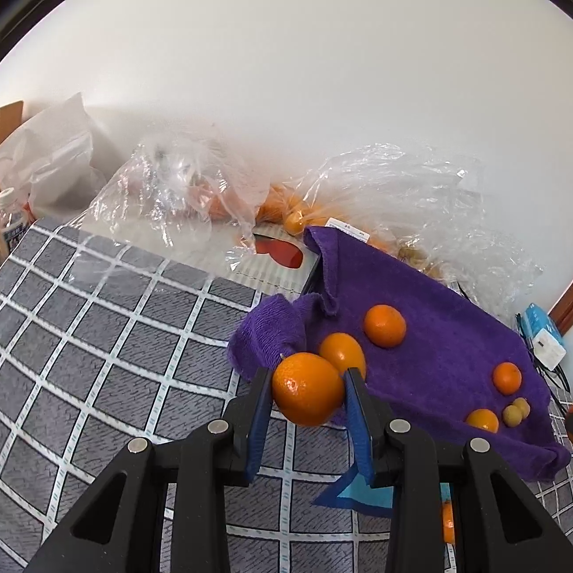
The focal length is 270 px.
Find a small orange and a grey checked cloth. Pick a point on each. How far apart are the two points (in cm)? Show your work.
Small orange: at (308, 386), depth ≈ 10.2 cm
Grey checked cloth: at (92, 382), depth ≈ 12.2 cm
Gap across the image ≈ 13.3 cm
Depth gap = 12.2 - 10.2 = 2.0 cm
Total distance = sqrt(gap across the image^2 + depth gap^2) = sqrt(13.3^2 + 2.0^2) = 13.4 cm
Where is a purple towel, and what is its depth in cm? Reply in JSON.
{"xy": [433, 378], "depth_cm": 23.3}
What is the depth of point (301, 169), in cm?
37.4
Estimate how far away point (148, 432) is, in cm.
12.0
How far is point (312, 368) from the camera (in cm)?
10.8
